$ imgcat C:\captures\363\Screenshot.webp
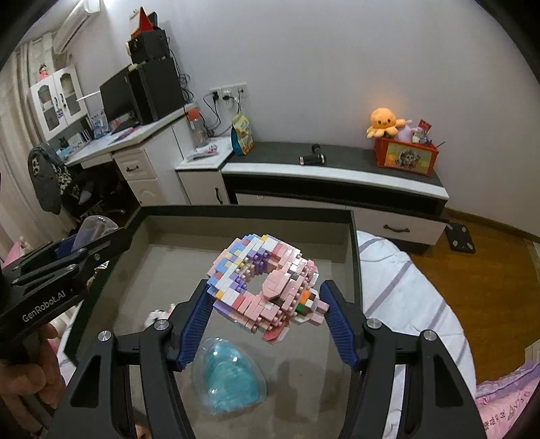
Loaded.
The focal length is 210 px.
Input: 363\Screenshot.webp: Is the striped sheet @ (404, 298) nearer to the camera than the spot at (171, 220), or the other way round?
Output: The striped sheet @ (404, 298)
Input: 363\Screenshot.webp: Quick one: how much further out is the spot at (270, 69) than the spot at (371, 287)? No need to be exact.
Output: About 68 cm
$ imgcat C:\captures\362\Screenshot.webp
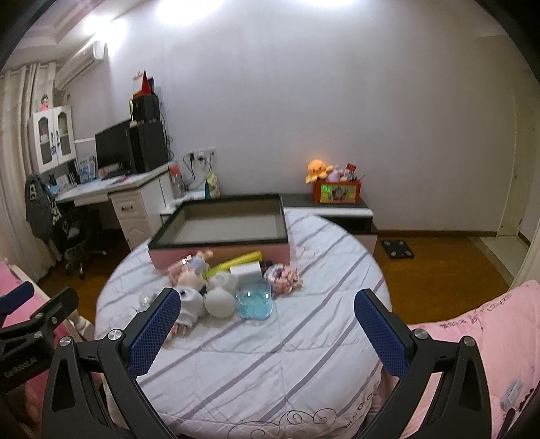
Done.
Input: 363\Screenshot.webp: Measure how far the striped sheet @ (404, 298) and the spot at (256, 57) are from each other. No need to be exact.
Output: About 121 cm
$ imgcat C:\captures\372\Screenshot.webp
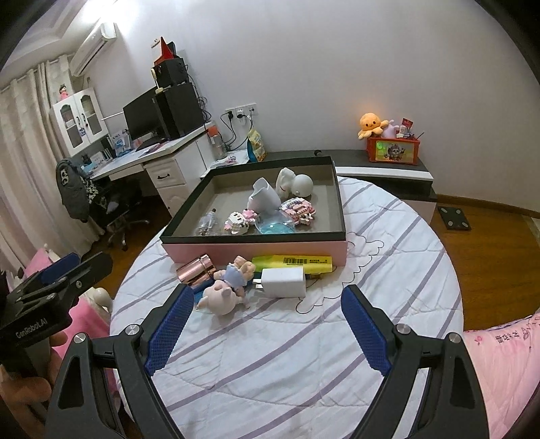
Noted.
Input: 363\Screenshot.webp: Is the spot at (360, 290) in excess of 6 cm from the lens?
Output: Yes
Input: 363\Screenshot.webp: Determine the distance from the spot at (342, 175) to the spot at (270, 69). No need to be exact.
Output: About 69 cm
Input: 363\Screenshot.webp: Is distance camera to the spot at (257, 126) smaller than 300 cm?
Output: Yes
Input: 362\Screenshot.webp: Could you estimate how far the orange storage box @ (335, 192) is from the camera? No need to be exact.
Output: About 133 cm
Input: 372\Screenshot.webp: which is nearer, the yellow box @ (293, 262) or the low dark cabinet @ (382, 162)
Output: The yellow box
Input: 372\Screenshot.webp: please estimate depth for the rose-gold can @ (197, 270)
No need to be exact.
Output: About 26 cm
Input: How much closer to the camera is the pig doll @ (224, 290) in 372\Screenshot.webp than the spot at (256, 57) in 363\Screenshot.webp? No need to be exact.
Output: 61 cm
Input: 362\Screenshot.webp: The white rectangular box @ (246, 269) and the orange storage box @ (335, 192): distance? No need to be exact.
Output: About 117 cm
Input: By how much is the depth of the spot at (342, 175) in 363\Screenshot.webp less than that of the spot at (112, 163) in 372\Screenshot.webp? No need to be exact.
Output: 69 cm
